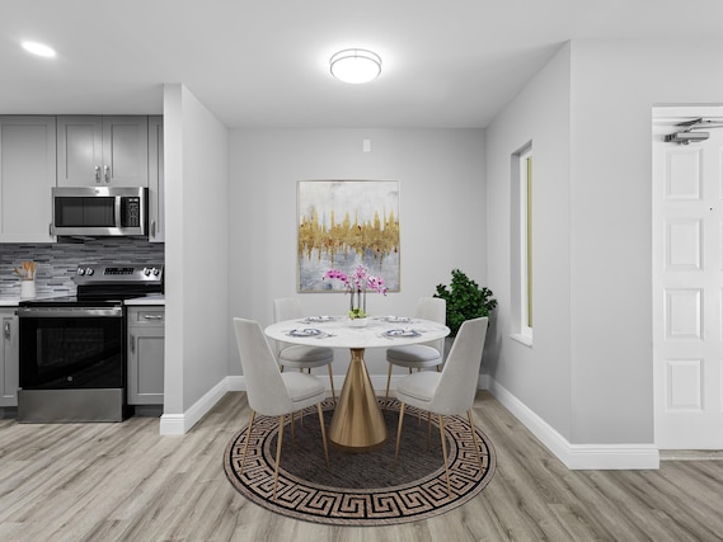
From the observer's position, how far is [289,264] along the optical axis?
13.5ft

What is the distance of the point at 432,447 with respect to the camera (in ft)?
8.99

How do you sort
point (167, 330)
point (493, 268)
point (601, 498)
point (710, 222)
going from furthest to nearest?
point (493, 268) > point (167, 330) > point (710, 222) > point (601, 498)

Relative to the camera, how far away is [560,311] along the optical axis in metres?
2.59

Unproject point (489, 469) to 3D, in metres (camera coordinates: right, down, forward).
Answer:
(0.76, 1.17, 2.46)

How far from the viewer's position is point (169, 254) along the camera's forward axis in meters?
3.08

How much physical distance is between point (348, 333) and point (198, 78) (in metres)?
2.12

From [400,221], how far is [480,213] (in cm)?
81

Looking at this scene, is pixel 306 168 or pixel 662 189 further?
pixel 306 168

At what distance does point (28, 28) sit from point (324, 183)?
237 cm

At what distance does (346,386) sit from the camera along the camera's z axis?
2.66 metres

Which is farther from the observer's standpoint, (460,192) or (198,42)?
(460,192)

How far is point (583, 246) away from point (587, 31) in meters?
1.23

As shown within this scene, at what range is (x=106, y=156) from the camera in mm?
3641

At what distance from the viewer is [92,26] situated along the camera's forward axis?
7.62ft

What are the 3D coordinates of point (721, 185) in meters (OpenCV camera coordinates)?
(2.28, -0.54, 2.62)

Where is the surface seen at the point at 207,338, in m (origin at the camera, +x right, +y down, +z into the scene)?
(-1.33, 0.58, 3.60)

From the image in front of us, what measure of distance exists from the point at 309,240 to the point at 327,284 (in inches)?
18.6

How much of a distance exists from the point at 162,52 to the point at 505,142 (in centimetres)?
270

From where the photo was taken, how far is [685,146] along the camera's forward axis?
8.57ft

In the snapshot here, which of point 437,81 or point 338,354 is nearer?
point 437,81

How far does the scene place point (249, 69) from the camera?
2.84m

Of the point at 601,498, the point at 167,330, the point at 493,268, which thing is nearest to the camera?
the point at 601,498
